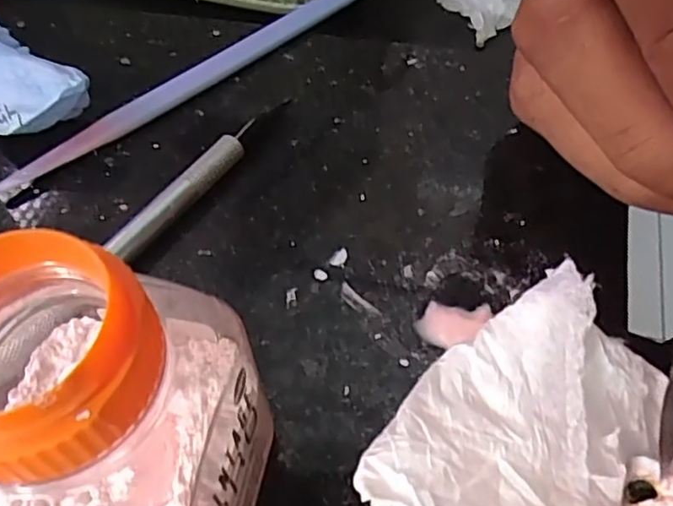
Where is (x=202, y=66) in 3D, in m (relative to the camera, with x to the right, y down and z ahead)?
(-0.042, -0.059, 0.197)

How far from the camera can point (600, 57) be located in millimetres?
114

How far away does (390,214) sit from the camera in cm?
16.6

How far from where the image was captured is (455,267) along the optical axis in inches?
6.14

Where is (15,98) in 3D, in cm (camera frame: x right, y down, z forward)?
(-8.9, -4.3, 16.9)

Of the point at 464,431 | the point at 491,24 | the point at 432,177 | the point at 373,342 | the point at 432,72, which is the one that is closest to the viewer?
the point at 464,431

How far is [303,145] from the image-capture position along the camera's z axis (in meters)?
0.182

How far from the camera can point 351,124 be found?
0.186 m

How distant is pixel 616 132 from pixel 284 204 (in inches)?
3.30

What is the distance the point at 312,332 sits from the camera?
14.7 cm

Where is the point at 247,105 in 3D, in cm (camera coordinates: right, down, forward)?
(-2.8, -4.6, 19.4)

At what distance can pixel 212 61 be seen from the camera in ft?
0.652

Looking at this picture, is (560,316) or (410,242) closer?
(560,316)

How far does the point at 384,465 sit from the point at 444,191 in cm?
9.9

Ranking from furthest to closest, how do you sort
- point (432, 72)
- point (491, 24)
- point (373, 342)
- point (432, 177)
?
point (491, 24)
point (432, 72)
point (432, 177)
point (373, 342)

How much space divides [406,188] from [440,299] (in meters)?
0.035

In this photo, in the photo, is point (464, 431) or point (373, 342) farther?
point (373, 342)

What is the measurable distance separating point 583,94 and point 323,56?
106 millimetres

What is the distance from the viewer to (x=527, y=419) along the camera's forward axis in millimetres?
95

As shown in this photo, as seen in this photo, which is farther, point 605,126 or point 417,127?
point 417,127

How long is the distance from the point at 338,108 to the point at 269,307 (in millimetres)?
71

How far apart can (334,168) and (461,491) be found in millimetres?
108

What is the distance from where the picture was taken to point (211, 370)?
4.36 inches
